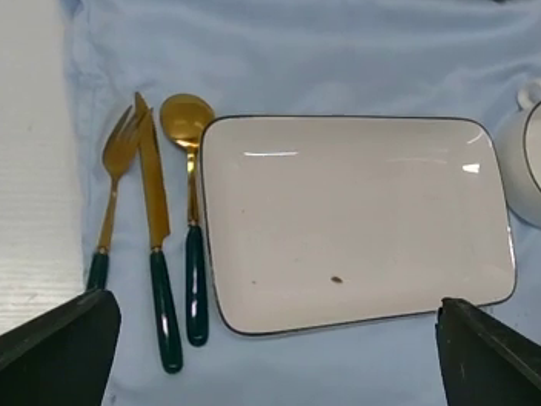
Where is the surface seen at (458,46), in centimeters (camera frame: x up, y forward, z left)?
(13.7, 53.3, -16.6)

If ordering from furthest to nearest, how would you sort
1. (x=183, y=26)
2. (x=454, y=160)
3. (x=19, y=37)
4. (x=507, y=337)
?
1. (x=454, y=160)
2. (x=183, y=26)
3. (x=19, y=37)
4. (x=507, y=337)

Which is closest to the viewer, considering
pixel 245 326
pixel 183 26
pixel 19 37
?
pixel 245 326

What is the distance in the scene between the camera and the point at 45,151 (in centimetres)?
41.2

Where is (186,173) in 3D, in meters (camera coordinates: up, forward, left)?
(0.021, 0.435, 0.059)

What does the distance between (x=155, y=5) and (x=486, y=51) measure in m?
0.291

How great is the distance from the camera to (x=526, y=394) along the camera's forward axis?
0.285 ft

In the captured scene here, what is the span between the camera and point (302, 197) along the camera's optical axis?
0.446 meters

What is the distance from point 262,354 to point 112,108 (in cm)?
19.9

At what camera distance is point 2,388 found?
96 mm

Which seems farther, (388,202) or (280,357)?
(388,202)

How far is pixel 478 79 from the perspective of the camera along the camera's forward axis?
0.535 m

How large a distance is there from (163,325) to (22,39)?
0.218 metres

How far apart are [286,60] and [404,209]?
0.150 m

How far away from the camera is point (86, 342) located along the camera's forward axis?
132 millimetres

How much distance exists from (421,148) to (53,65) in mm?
281

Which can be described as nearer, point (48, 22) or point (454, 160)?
point (48, 22)

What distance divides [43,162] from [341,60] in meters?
0.243

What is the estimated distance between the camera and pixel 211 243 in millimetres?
405

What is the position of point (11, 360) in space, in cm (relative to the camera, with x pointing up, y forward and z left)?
(-2.6, 10.0, 4.3)

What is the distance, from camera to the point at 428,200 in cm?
47.7

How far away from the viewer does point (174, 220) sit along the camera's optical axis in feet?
1.389
